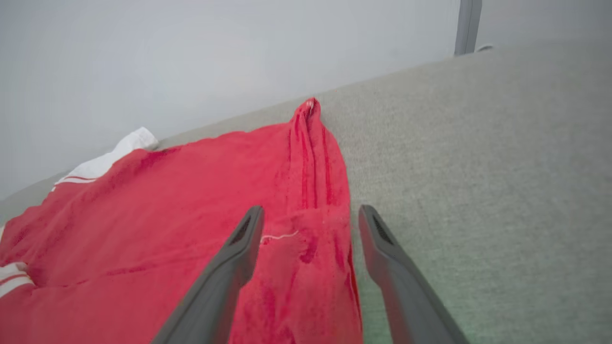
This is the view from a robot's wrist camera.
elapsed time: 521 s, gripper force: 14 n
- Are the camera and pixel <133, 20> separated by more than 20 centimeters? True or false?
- True.
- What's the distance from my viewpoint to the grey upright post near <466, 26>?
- ~40.9 centimeters.
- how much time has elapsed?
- 521 s
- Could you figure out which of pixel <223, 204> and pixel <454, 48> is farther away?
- Pixel <454, 48>.
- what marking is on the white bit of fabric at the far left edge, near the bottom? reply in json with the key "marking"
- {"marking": "stripes"}
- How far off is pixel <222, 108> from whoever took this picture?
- ~50.5 centimeters.
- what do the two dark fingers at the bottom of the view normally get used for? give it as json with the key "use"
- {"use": "gripping and picking things up"}
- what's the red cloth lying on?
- the red cloth is lying on a grey surface.
